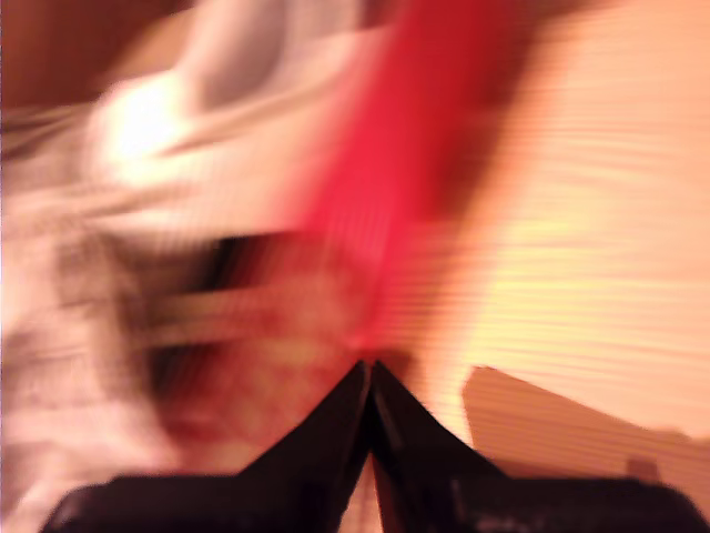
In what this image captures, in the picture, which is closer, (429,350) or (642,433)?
(642,433)

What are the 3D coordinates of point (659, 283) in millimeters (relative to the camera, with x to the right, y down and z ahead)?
(92, 5, 157)

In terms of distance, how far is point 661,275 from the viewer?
0.517 ft

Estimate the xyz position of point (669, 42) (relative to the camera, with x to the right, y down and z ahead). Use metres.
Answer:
(0.116, -0.085, 0.191)

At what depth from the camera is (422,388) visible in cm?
17.7

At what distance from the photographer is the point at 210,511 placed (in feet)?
0.174

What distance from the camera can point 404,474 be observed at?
8.1cm

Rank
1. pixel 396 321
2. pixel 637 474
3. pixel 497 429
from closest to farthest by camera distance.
pixel 637 474, pixel 497 429, pixel 396 321

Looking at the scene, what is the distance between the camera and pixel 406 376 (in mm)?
181

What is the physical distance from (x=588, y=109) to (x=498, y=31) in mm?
63

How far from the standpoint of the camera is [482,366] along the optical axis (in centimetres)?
17.1

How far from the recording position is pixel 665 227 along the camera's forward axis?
0.163 metres

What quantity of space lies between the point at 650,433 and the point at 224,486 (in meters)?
0.130

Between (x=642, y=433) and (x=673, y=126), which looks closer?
(x=642, y=433)

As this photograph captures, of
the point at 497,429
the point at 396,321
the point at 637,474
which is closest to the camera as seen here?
the point at 637,474

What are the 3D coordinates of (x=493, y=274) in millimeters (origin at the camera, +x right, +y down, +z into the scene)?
(48, 3, 183)

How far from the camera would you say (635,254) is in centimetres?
16.4

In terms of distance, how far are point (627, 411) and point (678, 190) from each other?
0.246 ft

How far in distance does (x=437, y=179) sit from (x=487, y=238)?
0.117ft

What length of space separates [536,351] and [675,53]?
125 millimetres

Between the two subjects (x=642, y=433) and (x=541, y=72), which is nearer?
(x=642, y=433)

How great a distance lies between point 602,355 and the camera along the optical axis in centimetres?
15.6

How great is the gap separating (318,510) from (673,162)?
16.6cm
